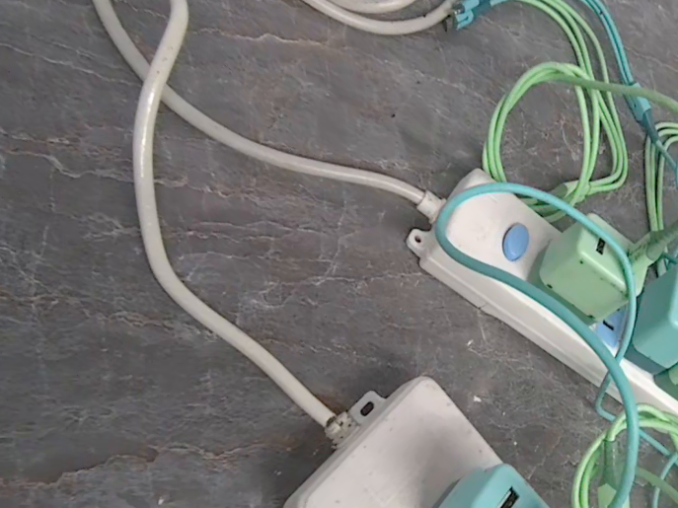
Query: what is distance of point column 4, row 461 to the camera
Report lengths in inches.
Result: That's 10.4 in.
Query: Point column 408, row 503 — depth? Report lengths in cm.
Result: 26.3 cm.
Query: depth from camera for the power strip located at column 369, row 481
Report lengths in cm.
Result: Roughly 26.2 cm from the viewpoint.
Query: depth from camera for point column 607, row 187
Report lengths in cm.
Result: Roughly 39.9 cm.
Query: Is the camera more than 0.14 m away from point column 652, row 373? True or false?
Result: true
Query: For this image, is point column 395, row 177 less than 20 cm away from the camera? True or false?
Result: false
